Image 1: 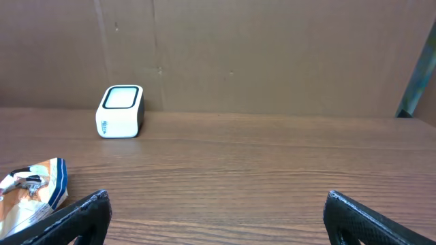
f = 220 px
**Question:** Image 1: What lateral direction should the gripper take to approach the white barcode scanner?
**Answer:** Left

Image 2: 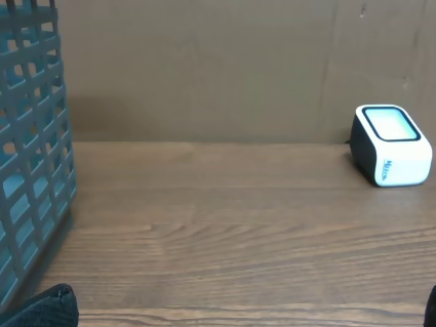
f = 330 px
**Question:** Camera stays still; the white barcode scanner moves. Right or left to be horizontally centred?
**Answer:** Left

